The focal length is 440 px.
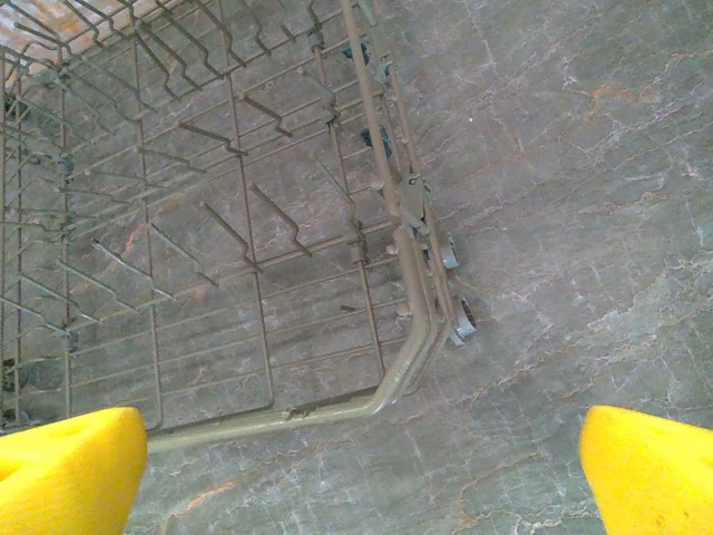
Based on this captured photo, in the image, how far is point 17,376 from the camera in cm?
46.8

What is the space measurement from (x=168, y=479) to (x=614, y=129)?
0.449 meters

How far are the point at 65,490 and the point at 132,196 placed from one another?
45.2 centimetres

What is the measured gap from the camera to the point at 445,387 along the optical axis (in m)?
0.305

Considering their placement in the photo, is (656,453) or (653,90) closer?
(656,453)

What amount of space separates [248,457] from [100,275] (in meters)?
0.257

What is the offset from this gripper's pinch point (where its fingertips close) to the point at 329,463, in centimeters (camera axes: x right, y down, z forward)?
(-2.4, 11.5, 23.3)

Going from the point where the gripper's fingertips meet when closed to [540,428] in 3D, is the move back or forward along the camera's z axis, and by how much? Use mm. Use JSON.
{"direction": "forward", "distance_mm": 185}

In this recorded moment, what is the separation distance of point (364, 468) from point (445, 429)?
0.219 feet

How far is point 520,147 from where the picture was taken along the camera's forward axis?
0.316 metres

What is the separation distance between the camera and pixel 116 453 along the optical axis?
8.4 centimetres

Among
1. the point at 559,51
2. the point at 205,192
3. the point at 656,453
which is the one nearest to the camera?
the point at 656,453

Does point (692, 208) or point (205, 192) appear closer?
point (692, 208)

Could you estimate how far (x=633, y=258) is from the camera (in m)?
0.276

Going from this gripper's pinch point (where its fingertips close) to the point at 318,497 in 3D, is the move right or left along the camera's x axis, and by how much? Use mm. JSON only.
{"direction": "left", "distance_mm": 32}

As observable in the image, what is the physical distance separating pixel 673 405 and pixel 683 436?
22.6 cm

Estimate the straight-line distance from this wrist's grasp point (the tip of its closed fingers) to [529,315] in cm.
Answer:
23.0

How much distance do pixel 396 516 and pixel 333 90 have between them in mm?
345

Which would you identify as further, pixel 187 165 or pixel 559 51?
pixel 187 165

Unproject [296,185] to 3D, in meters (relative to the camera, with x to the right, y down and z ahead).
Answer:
(-0.056, -0.069, 0.384)

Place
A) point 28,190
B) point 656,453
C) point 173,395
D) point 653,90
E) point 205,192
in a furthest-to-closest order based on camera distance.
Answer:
1. point 28,190
2. point 205,192
3. point 173,395
4. point 653,90
5. point 656,453

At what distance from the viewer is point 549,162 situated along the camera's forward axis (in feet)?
1.007

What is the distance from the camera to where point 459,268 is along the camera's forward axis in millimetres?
317

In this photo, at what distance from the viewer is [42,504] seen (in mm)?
66

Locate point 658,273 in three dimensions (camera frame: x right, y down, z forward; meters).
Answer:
(0.186, 0.006, 0.270)

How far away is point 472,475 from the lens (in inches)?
11.33

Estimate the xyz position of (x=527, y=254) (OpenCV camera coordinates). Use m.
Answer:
(0.115, -0.006, 0.301)
